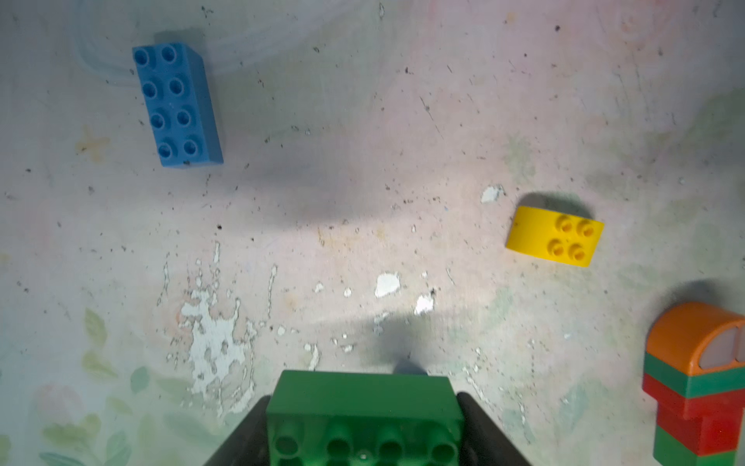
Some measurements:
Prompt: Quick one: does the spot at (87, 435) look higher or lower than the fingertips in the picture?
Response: lower

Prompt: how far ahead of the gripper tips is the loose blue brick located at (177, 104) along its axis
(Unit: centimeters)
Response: 12.3

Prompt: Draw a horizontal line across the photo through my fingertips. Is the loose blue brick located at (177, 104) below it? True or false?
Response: false

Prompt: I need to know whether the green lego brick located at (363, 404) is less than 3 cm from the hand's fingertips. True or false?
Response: true

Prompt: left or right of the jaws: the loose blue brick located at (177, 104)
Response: left

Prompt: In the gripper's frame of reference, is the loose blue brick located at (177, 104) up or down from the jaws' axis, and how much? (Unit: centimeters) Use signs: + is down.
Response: -9.0

